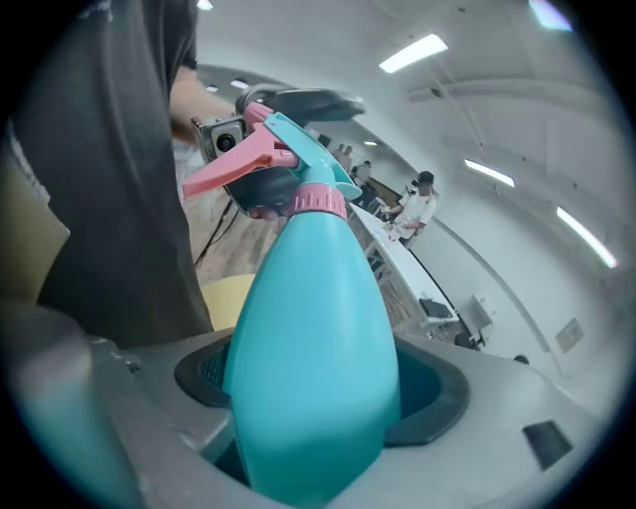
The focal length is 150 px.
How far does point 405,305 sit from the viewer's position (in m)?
2.337

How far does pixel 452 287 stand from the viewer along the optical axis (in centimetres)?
322.5

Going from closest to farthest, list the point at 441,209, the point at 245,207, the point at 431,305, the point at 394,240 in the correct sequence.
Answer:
the point at 245,207 → the point at 431,305 → the point at 394,240 → the point at 441,209

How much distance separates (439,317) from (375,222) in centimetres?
140.3

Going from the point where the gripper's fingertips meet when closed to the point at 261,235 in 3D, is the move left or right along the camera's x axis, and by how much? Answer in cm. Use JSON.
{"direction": "left", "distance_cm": 74.6}

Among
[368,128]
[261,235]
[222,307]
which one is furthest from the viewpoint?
[368,128]

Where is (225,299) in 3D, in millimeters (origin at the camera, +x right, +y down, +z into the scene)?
(-274, 142, 403)

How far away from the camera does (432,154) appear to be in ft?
10.735

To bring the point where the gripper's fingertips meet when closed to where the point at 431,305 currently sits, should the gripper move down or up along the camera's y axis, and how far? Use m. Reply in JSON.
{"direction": "down", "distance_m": 0.304}

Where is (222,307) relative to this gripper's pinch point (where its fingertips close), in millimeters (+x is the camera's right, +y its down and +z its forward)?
(-265, 106, 274)

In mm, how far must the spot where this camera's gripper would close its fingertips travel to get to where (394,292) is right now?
2832

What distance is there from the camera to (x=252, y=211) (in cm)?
17.1

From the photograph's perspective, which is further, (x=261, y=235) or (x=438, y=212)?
(x=438, y=212)

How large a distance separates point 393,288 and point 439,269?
8.198ft

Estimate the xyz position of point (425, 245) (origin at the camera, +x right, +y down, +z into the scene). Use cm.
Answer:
(361.1, -25.4, 433.3)

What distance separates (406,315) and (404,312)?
0.191 ft

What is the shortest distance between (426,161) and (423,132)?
85.9 cm

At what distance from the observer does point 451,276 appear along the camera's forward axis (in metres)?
3.332

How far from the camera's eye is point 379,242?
4.476 ft

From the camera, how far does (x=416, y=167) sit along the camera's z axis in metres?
3.639

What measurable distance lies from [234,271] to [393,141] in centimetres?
463.9

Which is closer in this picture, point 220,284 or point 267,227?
point 220,284

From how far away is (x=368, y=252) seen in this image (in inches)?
59.95

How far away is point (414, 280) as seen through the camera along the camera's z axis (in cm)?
106.0

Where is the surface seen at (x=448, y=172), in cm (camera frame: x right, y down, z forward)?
(420.5, -255.3, 353.0)

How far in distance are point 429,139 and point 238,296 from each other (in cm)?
536.2

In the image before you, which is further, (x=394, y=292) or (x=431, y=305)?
(x=394, y=292)
